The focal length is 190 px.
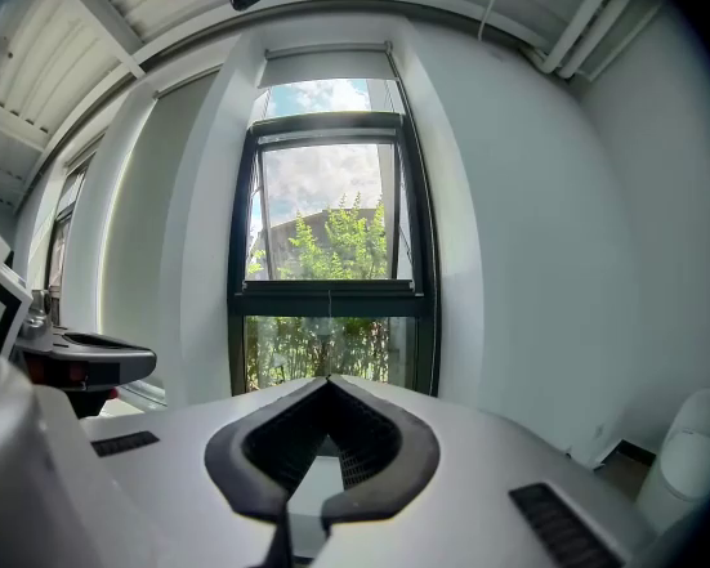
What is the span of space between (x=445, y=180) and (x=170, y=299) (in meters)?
0.895

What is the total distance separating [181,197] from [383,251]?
876 millimetres

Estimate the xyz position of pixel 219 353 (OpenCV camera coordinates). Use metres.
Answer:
(-0.465, 0.249, 0.570)

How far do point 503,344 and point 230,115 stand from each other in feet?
3.886

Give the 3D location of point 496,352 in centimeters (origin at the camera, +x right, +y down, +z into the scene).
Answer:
(35.8, 17.0, 43.5)

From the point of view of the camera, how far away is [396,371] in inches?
35.47

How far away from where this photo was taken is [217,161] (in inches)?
20.17

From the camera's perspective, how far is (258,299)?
678mm

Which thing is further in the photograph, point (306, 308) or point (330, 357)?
point (330, 357)

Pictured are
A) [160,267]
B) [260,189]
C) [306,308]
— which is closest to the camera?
[160,267]

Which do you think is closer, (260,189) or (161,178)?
(161,178)

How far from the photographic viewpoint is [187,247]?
0.419m

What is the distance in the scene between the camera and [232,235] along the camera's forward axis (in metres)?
0.659

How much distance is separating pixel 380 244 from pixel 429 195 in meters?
0.361

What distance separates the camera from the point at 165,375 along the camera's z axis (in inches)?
14.76

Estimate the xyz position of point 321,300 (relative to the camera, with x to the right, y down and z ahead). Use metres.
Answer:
(-0.119, 0.060, 0.692)

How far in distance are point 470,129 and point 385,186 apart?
0.488 metres

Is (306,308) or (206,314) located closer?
(206,314)

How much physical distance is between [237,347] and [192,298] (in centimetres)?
33.2

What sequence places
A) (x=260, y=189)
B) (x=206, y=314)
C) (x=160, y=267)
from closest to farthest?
(x=160, y=267) < (x=206, y=314) < (x=260, y=189)

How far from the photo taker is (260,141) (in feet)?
2.459

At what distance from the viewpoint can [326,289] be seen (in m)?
0.691

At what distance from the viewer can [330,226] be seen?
3.140 ft
